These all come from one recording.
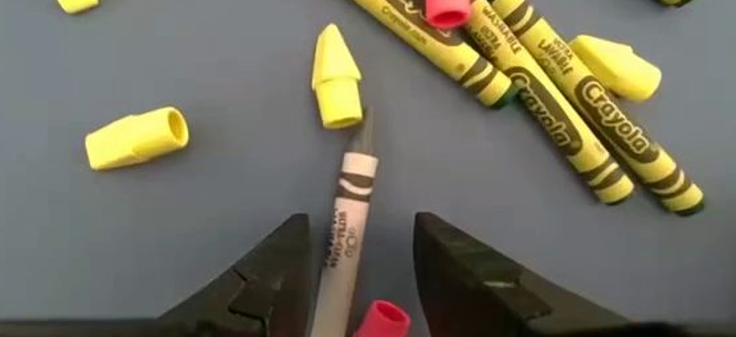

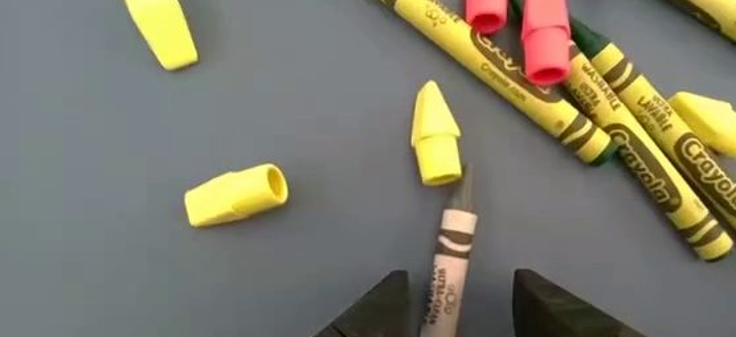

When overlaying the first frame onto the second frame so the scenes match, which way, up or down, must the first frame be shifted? down
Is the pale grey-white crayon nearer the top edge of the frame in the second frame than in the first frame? no
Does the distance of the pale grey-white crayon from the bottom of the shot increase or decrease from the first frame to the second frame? decrease
